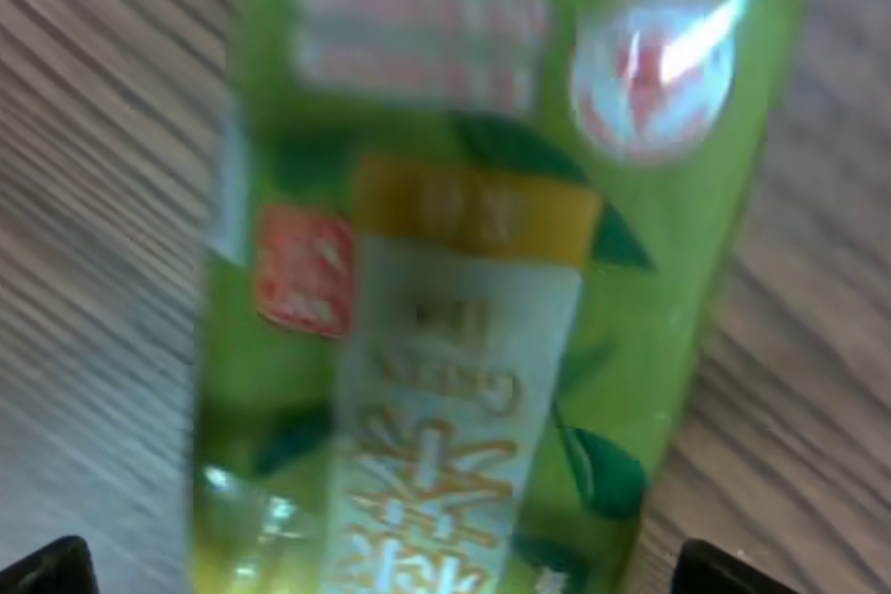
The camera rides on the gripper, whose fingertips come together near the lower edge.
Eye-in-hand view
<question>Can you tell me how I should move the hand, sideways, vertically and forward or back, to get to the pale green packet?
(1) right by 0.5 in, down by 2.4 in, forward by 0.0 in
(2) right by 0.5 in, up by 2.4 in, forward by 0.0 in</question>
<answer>(2)</answer>
